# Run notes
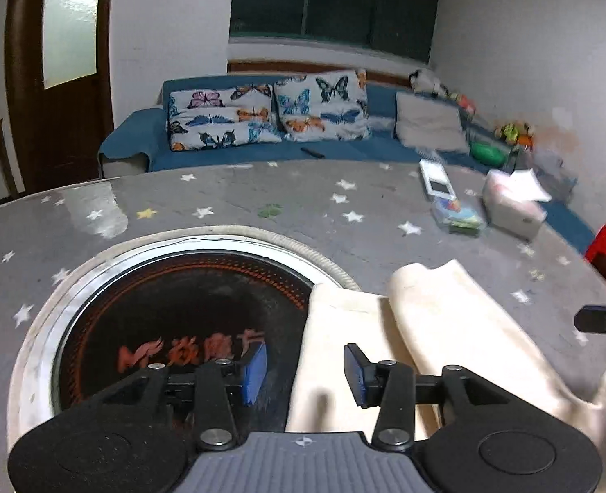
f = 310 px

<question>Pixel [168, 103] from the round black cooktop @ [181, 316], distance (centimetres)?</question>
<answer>Close to 171.3 cm.</answer>
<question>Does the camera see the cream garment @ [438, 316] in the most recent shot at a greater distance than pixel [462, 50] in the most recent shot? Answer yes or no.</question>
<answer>No.</answer>
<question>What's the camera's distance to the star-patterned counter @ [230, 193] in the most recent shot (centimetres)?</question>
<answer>Roughly 39.0 cm from the viewpoint.</answer>
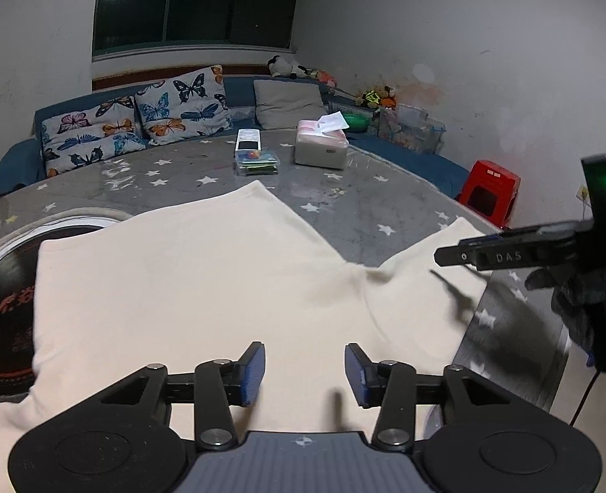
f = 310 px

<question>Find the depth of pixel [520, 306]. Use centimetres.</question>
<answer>Around 26.8 cm.</answer>
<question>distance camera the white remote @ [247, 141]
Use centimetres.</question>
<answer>About 54.8 cm.</answer>
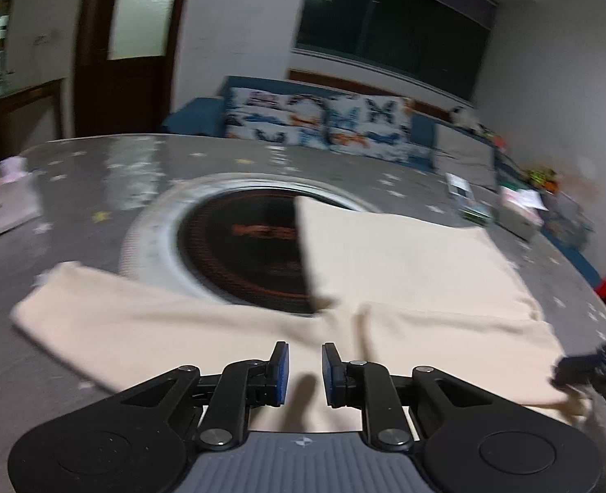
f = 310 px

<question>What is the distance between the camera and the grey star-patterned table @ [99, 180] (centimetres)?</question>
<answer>Looks like 35.2 cm.</answer>
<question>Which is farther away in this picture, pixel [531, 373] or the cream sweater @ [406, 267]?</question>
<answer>My answer is the cream sweater @ [406, 267].</answer>
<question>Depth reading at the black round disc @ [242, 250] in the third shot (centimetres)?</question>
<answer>About 28.5 cm.</answer>
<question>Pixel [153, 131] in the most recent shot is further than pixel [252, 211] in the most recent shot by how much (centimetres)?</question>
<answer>It's 168.1 cm deeper.</answer>
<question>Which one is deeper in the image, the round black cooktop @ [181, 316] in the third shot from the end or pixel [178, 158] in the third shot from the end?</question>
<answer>Looks like pixel [178, 158] in the third shot from the end.</answer>
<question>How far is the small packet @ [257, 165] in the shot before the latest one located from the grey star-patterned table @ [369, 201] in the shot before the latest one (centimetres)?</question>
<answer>Just about 17.2 cm.</answer>
